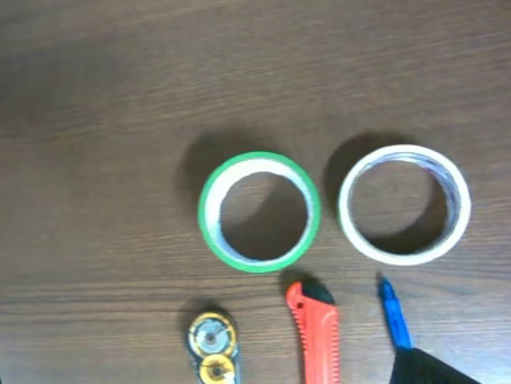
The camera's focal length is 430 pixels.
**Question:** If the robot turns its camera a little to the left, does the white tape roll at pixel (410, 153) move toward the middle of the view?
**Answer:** no

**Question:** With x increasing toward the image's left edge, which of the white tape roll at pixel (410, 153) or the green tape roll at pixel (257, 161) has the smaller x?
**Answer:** the white tape roll

